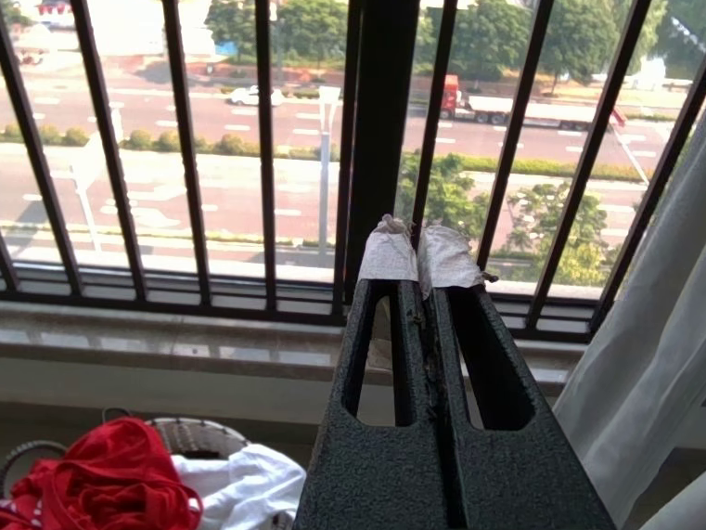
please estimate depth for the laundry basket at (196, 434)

Its depth is about 39.0 in.

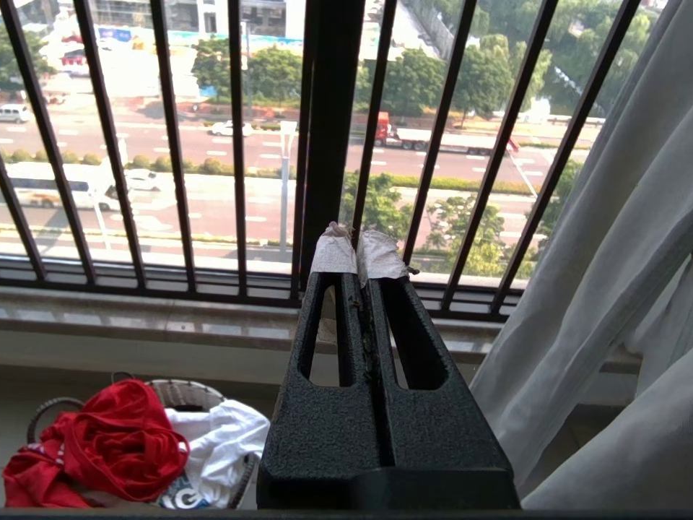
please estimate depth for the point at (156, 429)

Its depth is about 33.4 in.

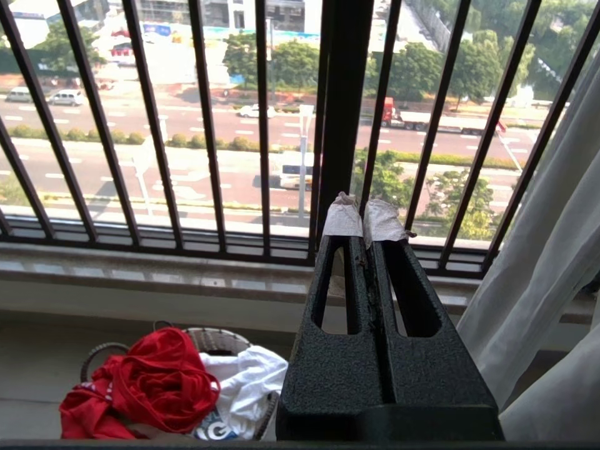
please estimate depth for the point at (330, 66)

Its depth is about 33.8 in.

